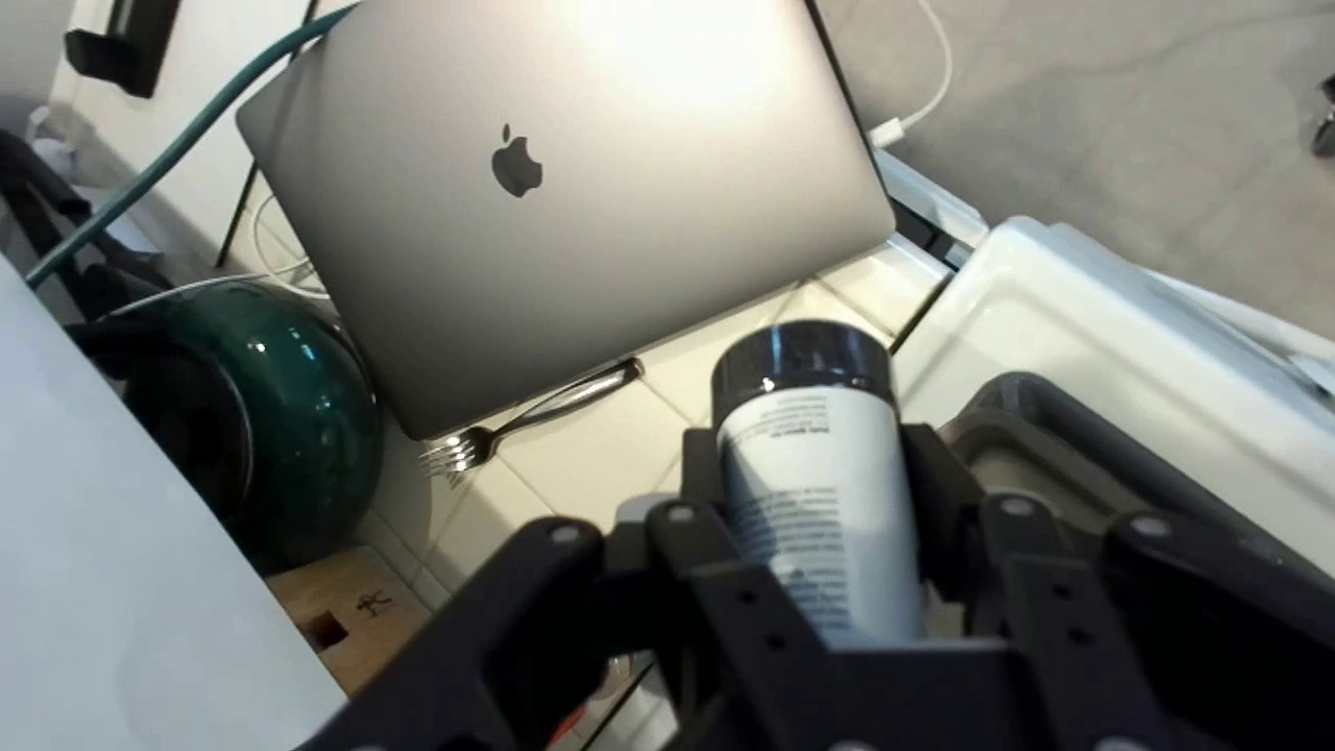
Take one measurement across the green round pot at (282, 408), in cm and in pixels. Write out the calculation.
True size ≈ 21.4 cm
Edges: (172, 291), (357, 525)
Apparent size = √((357 - 172)² + (525 - 291)²) = 298 px
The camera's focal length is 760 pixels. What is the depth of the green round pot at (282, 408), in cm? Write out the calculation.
Distance from the camera = focal length · true size / apparent size = 760 · 21.4 / 298 = 54.6 cm
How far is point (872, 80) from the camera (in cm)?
129.7
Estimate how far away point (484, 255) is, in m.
0.468
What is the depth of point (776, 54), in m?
0.375
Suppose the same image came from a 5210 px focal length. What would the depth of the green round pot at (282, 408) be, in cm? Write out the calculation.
Distance from the camera = focal length · true size / apparent size = 5210 · 21.4 / 298 = 374.1 cm
